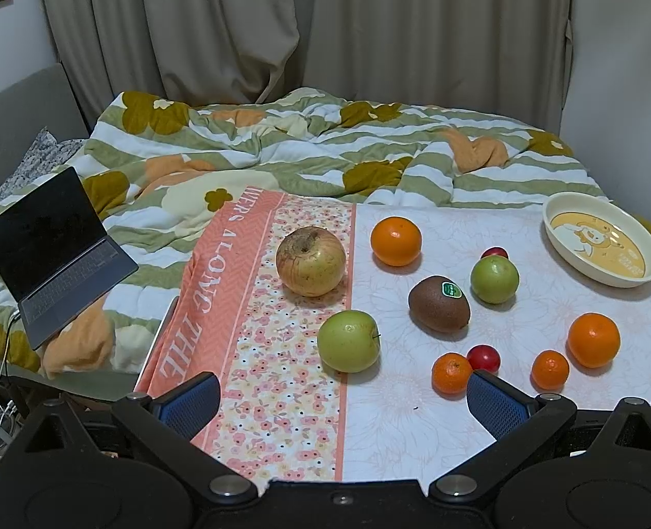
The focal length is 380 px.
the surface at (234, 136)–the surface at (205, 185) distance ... 303 millimetres.
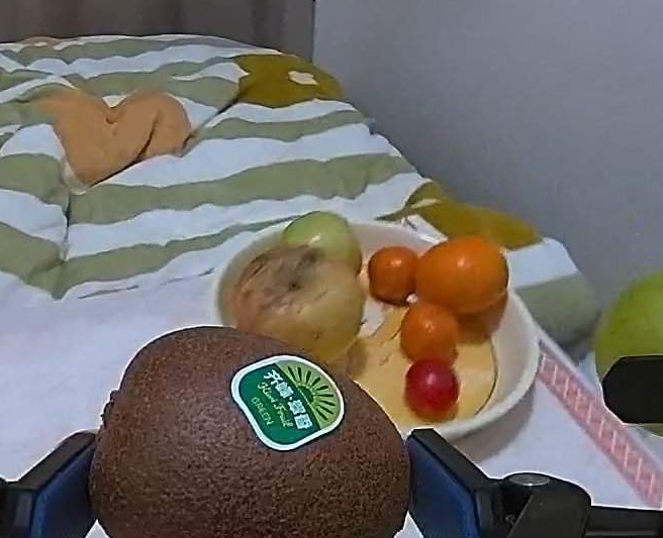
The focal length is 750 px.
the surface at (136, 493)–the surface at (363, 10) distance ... 1358 millimetres.
